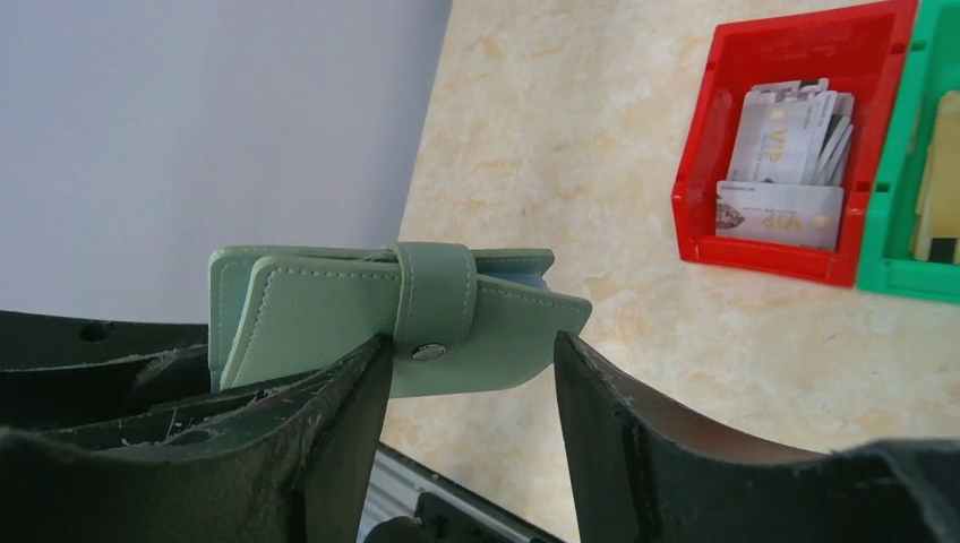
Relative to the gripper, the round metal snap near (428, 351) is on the left.
